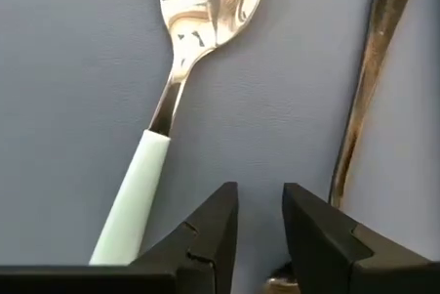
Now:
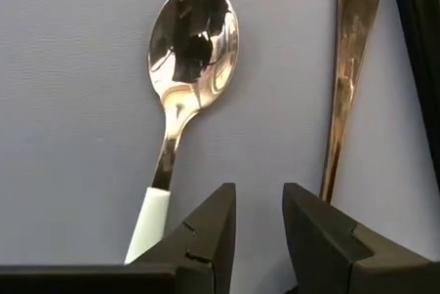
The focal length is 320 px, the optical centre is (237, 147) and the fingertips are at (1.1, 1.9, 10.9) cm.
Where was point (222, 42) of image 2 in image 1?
out of view
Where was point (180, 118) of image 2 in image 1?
[189, 57]
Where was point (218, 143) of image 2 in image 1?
[230, 95]
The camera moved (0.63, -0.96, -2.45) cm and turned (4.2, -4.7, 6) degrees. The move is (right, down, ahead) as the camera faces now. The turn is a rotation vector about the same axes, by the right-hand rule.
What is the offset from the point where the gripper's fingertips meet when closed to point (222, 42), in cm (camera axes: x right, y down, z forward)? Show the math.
Match in image 1: out of view, so can't triangulate
Depth ≈ 10.5 cm
Right of the camera = (x − centre x) × depth ÷ focal length = (222 − 237) × 10.5 ÷ 320 = -0.5 cm
Down from the camera = (y − centre y) × depth ÷ focal length = (42 − 147) × 10.5 ÷ 320 = -3.4 cm
From the fingertips = (right, down, depth) − fingertips = (-0.5, -3.4, 10.5) − (1.1, 1.9, 10.9) = (-1.6, -5.3, -0.4) cm
Between the fingers? no
